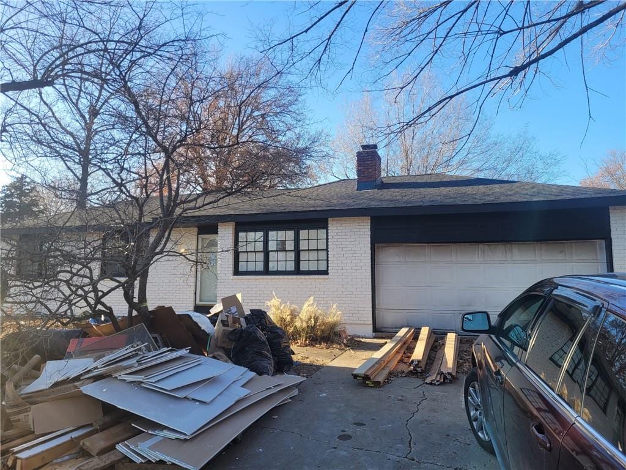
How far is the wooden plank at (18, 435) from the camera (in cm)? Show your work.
Endpoints: (0, 441), (32, 431)
Physical size: about 33.6 cm
Size in the image = sqrt((32 - 0)^2 + (441 - 431)^2) = 34 px
Focal length: about 390 px
Depth = focal length * physical size / size in the image = 390 * 33.6 / 34 = 385.4 cm
